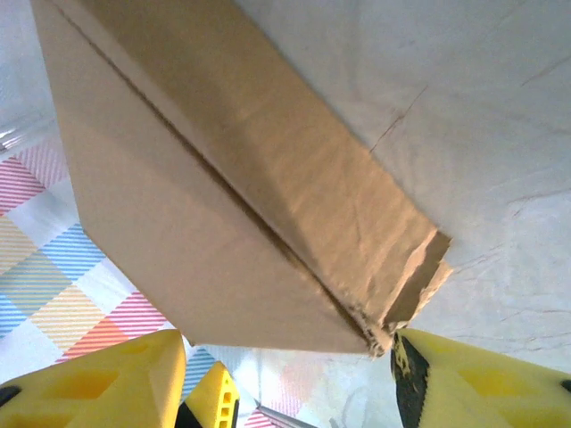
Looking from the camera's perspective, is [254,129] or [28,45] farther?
[28,45]

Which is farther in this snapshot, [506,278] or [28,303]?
[28,303]

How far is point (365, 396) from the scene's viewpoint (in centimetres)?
30.1

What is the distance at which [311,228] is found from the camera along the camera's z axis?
11.1 centimetres

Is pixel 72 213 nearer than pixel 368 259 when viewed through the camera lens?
No

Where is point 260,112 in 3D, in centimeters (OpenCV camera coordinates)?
(-0.7, -3.4, 11.8)

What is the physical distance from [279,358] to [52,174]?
42.7 centimetres

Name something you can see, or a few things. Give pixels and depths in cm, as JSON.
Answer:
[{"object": "paper box", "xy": [205, 178], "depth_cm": 11.9}]

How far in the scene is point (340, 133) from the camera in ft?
0.429

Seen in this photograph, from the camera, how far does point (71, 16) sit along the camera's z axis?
112 mm

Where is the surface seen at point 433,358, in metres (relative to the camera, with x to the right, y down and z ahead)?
(0.032, 0.030, 0.073)

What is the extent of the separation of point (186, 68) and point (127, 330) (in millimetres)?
671

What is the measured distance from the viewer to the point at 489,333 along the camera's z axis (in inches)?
6.17

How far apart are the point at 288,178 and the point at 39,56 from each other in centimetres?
27.2

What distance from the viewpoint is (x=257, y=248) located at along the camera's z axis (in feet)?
0.410

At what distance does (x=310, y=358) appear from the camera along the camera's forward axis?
329 millimetres

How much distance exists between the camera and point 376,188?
12.9cm

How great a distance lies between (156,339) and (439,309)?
0.449ft
